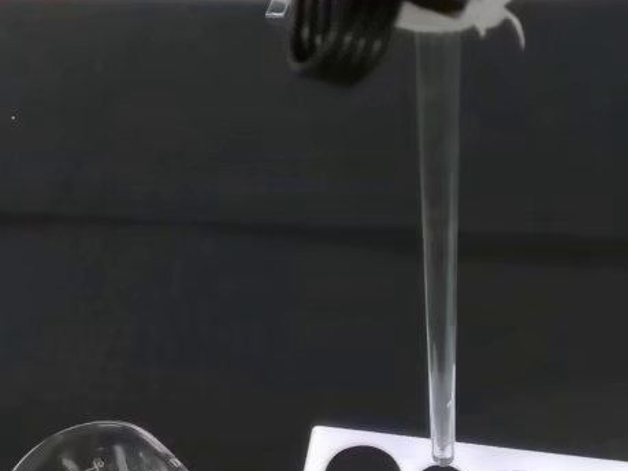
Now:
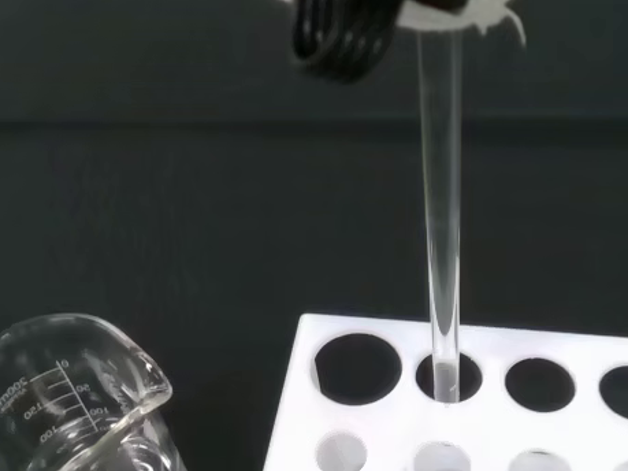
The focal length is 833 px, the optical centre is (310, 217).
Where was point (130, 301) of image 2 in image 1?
[145, 394]
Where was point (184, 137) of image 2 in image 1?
[193, 235]
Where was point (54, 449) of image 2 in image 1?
out of view
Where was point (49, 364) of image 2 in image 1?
[88, 464]
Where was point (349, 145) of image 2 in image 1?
[346, 249]
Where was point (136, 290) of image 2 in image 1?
[150, 383]
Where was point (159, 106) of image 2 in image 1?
[170, 203]
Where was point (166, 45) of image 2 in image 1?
[176, 144]
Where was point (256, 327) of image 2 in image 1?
[261, 423]
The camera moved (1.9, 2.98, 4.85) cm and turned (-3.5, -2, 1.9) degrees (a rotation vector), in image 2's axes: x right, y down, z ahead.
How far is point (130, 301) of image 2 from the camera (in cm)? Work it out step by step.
In image 1: (145, 394)
Lens distortion: small
Corrected for the turn = (145, 394) rotated by (3.5, 2, -1.9) degrees = (182, 345)
Disparity in x = 182 - 130 = 52 px
Pixels from centre = 182 - 310 = -128 px
Depth = (focal length · move right - pixels from centre · move ahead) / disparity = (833 · 1.9 - (-128) · 4.85) / 52 = (1582.7 - (-620.8)) / 52 = 2203.5 / 52 = 42.4 cm
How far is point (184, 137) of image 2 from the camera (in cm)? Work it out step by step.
In image 1: (193, 235)
Lens distortion: small
Corrected for the turn = (193, 235) rotated by (3.5, 2, -1.9) degrees = (222, 188)
Disparity in y = 188 - 137 = 51 px
Pixels from centre = 188 - 217 = -29 px
Depth = (focal length · move down - pixels from centre · move ahead) / disparity = (833 · 2.98 - (-29) · 4.85) / 51 = (2482.34 - (-140.65)) / 51 = 2622.99 / 51 = 51.4 cm
